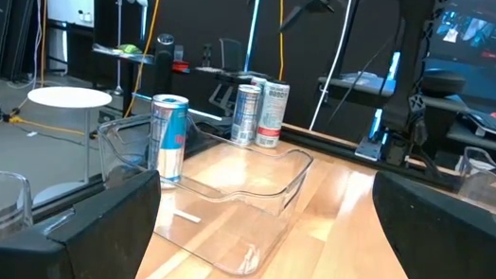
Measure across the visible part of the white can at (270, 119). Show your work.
Physical size ~ 15.4 cm
Edge pixels: (265, 146), (278, 81)
Size in pixels = sqrt((278 - 265)**2 + (146 - 81)**2) = 66 px
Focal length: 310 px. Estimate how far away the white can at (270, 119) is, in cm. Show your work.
Distance from the camera = focal length * physical size / size in pixels = 310 * 15.4 / 66 = 72.3 cm
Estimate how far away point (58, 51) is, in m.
3.860
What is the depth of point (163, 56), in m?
2.278
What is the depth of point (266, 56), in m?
2.837
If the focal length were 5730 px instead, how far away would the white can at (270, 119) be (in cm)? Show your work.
Distance from the camera = focal length * physical size / size in pixels = 5730 * 15.4 / 66 = 1337.0 cm
